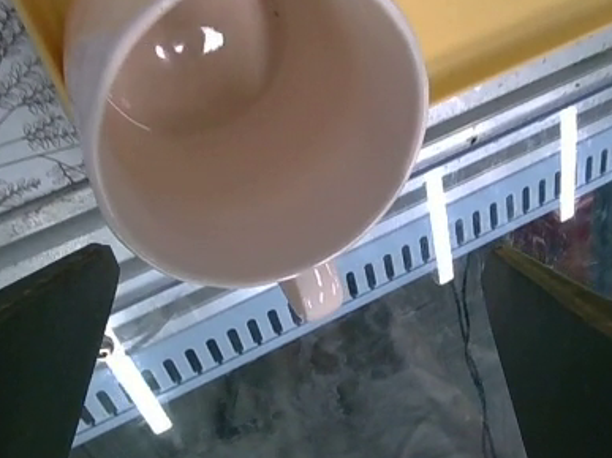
How far away does the cream-pink cup sit from the point where this was shot?
9.1 in.
left or right to line up w/ the cream-pink cup?
Left.
